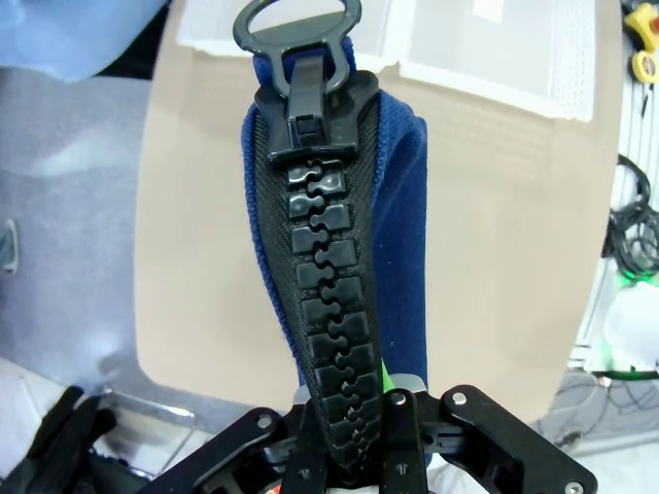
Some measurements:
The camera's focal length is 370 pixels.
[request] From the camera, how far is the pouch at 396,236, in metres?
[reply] 0.133
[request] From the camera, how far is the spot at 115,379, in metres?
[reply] 1.503
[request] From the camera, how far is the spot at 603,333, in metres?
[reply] 0.571
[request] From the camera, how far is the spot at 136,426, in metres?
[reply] 1.530
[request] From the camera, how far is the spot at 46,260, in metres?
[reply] 1.388
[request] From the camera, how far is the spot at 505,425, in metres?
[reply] 0.089
